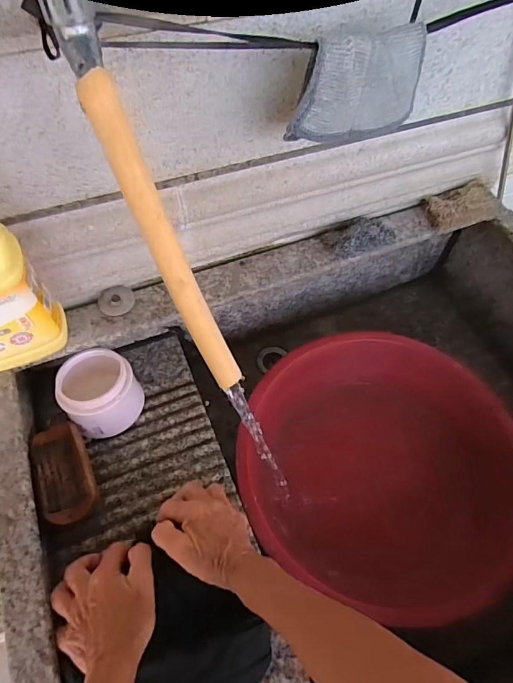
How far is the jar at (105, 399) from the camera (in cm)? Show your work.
Edge pixels: (99, 348), (99, 439)
Real size across the view ≈ 11.8 cm
Apparent size = 439 - 348 = 91 px
Focal length ≈ 440 px
Distance from the camera = focal length × real size / apparent size = 440 × 11.8 / 91 = 57.1 cm
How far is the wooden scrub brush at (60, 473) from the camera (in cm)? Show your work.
Edge pixels: (50, 427), (76, 522)
Real size across the view ≈ 11.7 cm
Apparent size = √((76 - 50)² + (522 - 427)²) = 98 px
Distance from the camera = focal length × real size / apparent size = 440 × 11.7 / 98 = 52.5 cm
